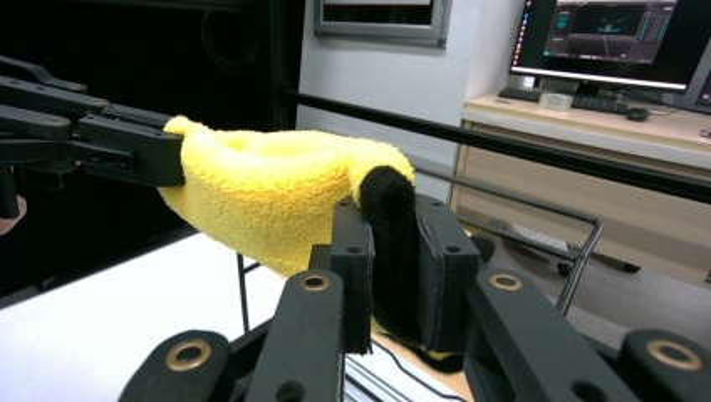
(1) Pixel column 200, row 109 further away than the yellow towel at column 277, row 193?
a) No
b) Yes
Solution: b
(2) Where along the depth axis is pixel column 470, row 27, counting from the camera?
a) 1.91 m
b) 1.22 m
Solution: b
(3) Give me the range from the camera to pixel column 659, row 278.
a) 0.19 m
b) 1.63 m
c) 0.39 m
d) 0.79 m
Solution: b
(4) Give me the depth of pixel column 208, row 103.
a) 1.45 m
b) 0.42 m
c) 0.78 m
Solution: a
